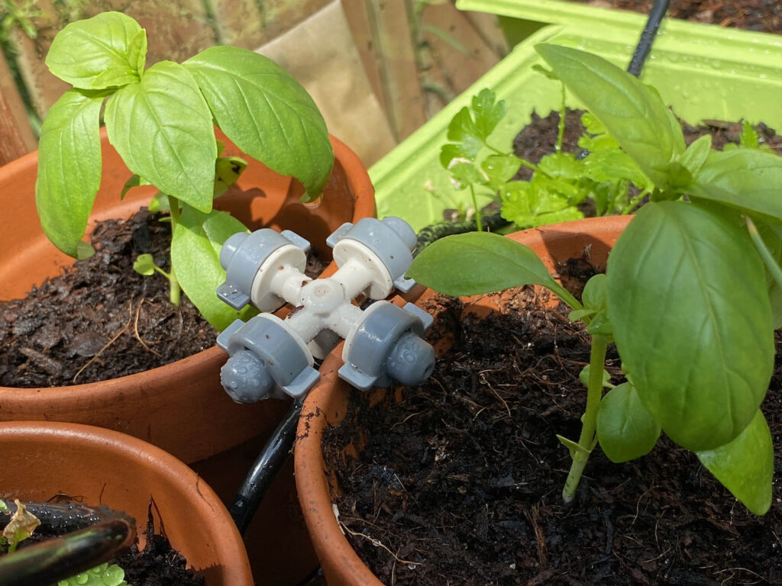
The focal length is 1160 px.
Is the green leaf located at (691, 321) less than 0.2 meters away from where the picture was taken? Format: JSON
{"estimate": false}
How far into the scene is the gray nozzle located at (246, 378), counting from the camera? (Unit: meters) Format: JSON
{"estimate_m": 0.327}
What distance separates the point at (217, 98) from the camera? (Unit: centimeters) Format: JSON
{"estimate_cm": 35.5}
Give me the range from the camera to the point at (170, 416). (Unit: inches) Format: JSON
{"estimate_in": 14.6}
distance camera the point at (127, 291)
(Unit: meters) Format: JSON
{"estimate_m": 0.436}
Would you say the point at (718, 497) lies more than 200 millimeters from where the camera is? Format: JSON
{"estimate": true}
